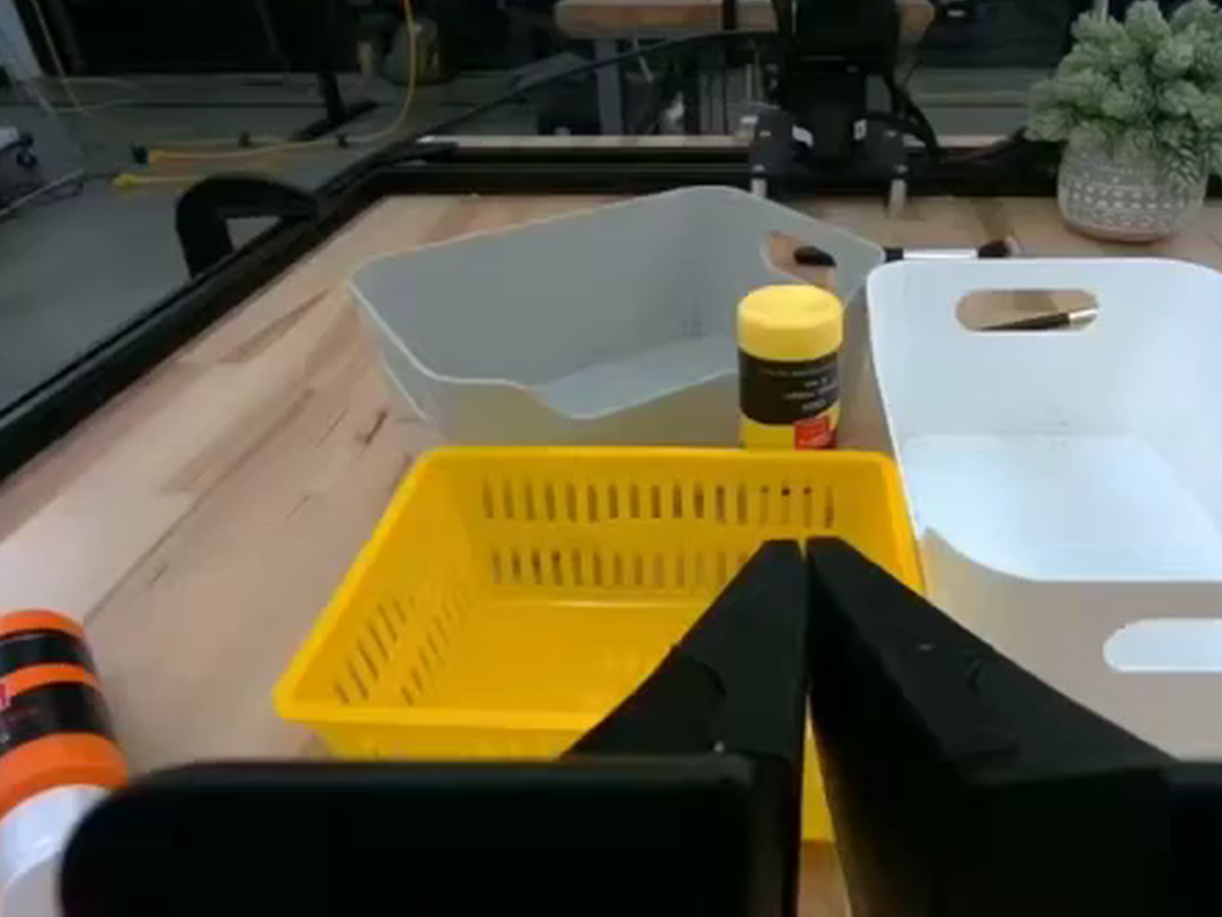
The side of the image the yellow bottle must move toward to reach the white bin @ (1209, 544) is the right.
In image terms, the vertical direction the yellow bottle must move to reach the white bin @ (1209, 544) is down.
